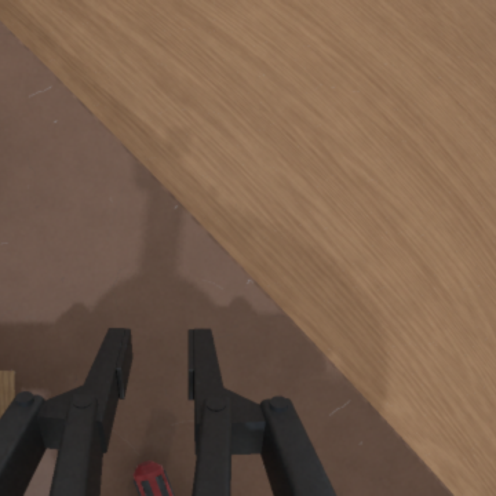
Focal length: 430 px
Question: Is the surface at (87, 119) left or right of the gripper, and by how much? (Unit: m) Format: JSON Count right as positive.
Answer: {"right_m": -0.037}

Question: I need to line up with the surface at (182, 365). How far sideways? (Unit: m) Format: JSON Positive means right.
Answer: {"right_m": 0.007}

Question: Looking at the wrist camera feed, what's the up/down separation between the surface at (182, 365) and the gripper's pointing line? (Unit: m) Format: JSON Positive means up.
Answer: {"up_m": -0.023}

